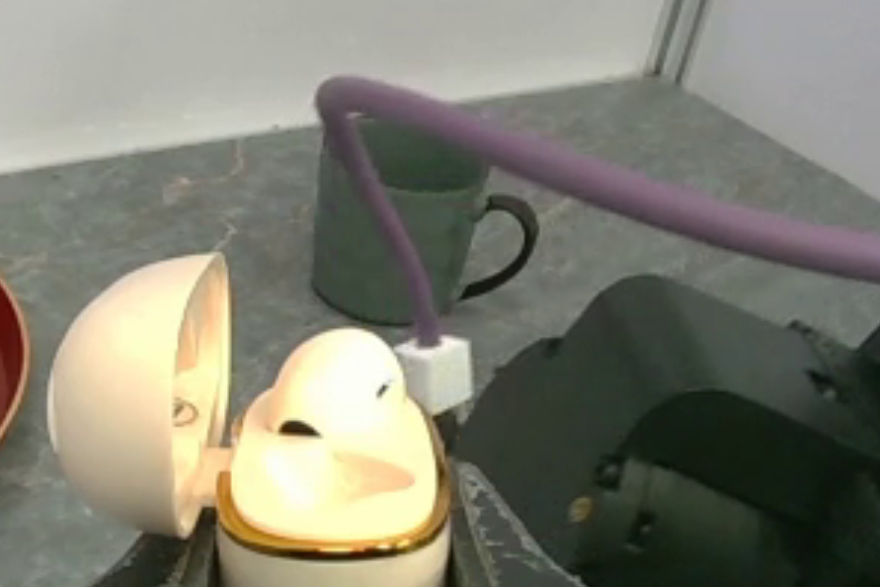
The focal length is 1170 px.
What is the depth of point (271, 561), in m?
0.103
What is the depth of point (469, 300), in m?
0.672
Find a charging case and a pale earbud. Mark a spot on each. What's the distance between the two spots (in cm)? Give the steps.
Charging case: at (333, 523), depth ≈ 10.5 cm
Pale earbud: at (342, 380), depth ≈ 12.8 cm
Offset in the image plane ≈ 1.2 cm
Depth offset = 12.8 - 10.5 = 2.3 cm
Straight-line distance = sqrt(offset in the image plane^2 + depth offset^2) = sqrt(1.2^2 + 2.3^2) = 2.6 cm
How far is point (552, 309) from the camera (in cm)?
68.0
